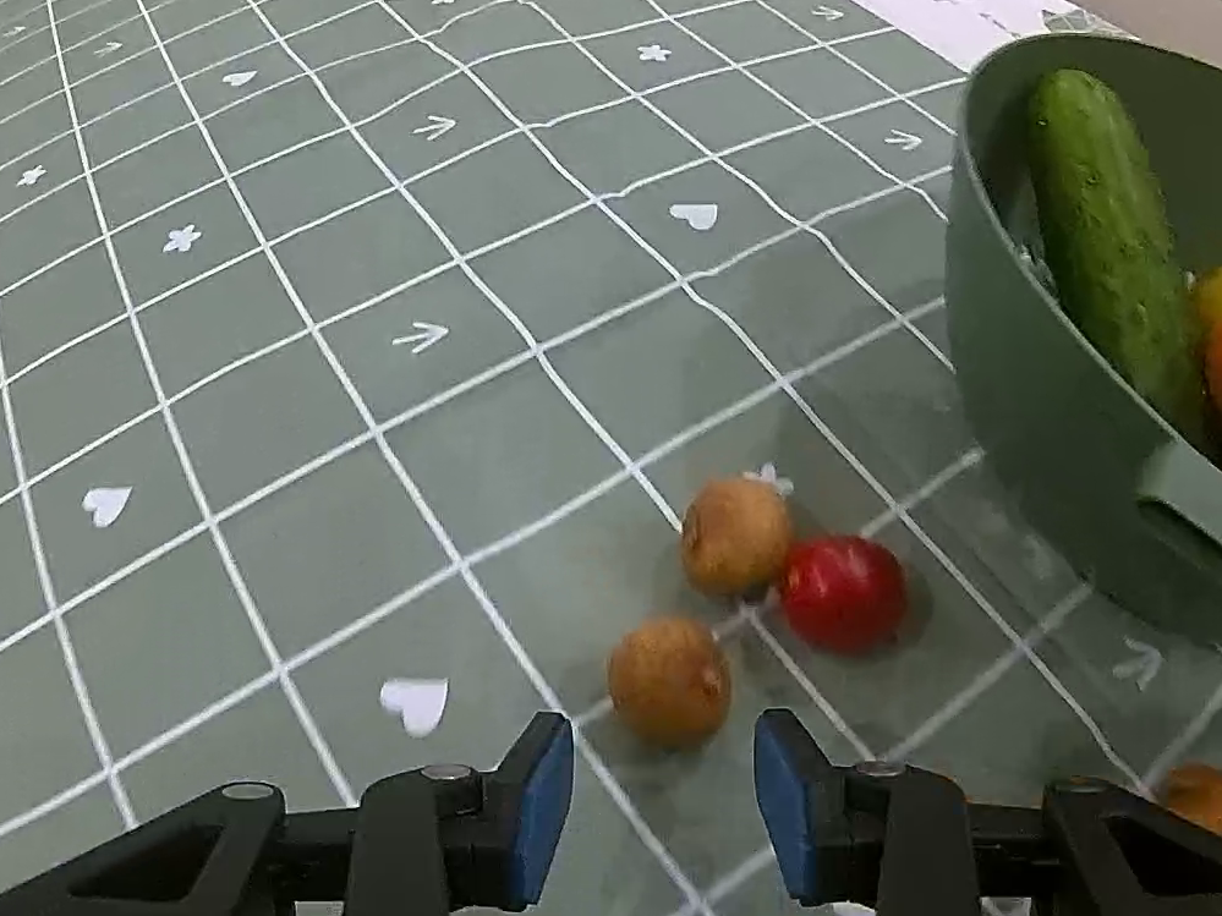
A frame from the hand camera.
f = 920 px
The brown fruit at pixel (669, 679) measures 2.5 centimetres across.
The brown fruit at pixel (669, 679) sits 17.8 centimetres from the camera.
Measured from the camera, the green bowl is 14.3 centimetres away.
